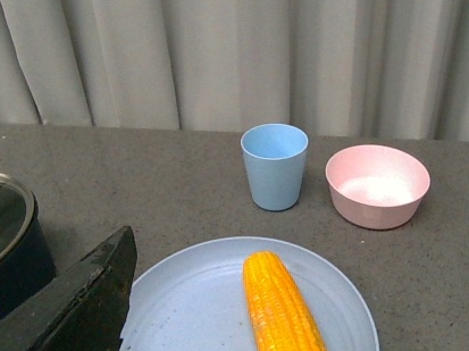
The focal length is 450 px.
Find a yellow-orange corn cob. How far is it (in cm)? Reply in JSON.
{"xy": [289, 328], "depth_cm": 34.4}
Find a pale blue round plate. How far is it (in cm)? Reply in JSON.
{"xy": [185, 324], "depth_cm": 40.1}
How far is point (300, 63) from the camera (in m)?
0.676
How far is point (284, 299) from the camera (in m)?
0.369
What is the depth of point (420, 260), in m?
0.471
